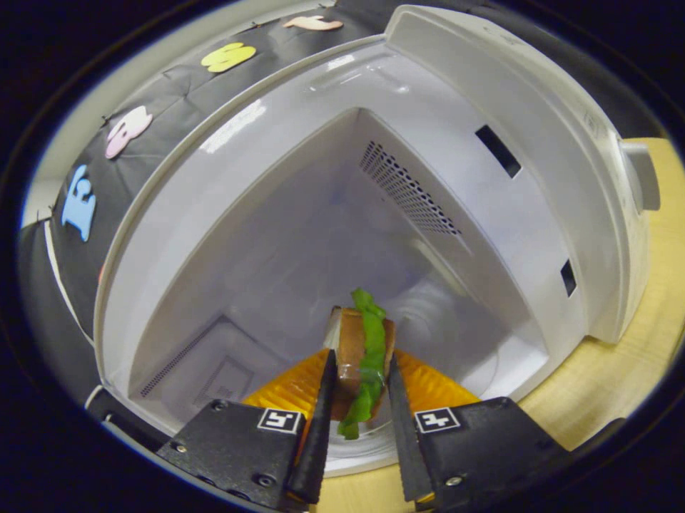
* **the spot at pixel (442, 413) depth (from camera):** 0.058 m
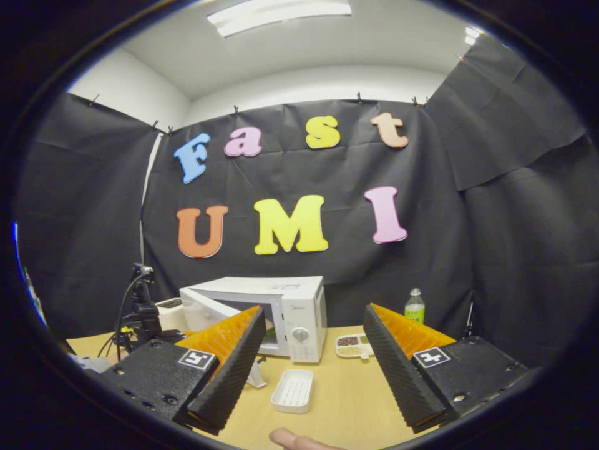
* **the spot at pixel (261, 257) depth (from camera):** 0.958 m
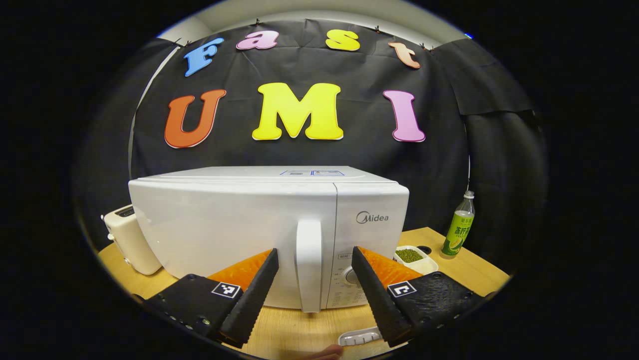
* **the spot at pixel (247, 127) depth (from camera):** 0.539 m
